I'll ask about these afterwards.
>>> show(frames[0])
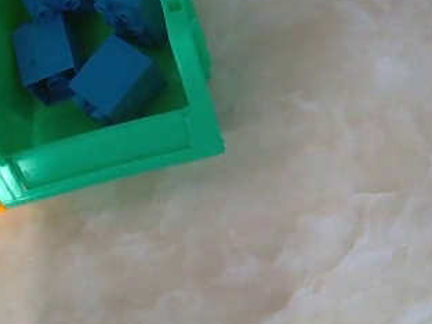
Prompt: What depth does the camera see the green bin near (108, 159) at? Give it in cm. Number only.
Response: 27.4

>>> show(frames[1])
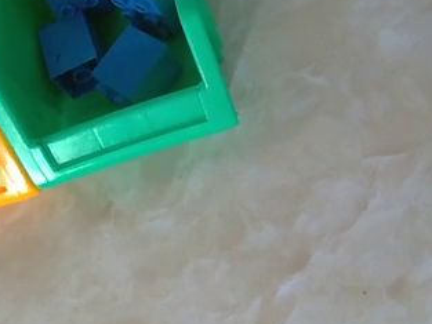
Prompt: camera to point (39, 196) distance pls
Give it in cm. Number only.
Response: 34.3

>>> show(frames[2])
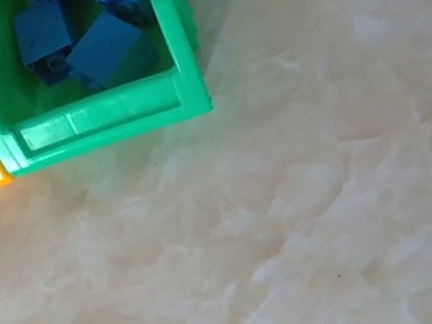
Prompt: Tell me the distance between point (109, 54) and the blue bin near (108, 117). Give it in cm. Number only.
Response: 4.1

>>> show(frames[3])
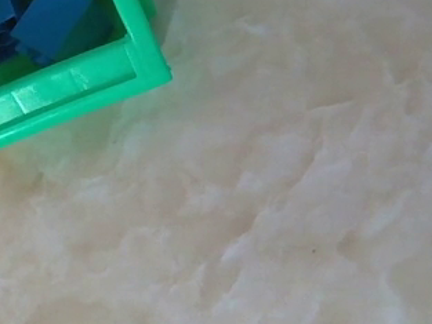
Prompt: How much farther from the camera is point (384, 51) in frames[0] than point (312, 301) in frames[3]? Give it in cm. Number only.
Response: 4.8

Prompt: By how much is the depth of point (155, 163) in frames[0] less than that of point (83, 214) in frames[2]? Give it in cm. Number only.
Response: 4.6

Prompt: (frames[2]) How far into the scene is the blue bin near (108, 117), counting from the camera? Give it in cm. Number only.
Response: 29.0

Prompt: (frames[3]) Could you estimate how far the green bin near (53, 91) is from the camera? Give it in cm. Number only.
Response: 26.3

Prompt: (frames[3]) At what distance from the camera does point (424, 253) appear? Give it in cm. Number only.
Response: 24.7

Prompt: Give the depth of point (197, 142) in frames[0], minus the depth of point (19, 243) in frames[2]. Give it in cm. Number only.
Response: -5.7

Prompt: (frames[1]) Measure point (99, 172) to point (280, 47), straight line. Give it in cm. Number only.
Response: 13.5

